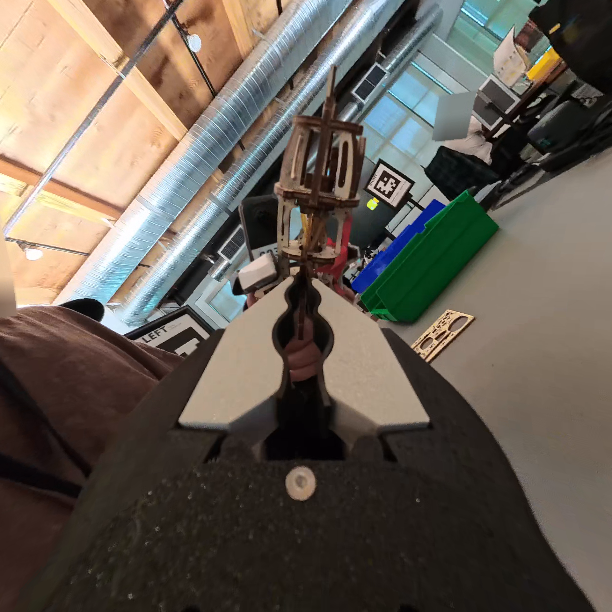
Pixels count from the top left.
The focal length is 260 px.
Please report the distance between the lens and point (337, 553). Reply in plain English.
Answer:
I'd say 0.041 m.
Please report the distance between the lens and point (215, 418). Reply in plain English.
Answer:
I'd say 0.065 m.
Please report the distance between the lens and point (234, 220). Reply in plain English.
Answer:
I'd say 4.730 m.
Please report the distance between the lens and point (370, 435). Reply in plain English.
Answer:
I'd say 0.064 m.
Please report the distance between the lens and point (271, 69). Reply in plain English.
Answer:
I'd say 2.700 m.
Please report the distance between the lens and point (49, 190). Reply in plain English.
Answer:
I'd say 2.229 m.
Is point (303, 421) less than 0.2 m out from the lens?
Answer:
no
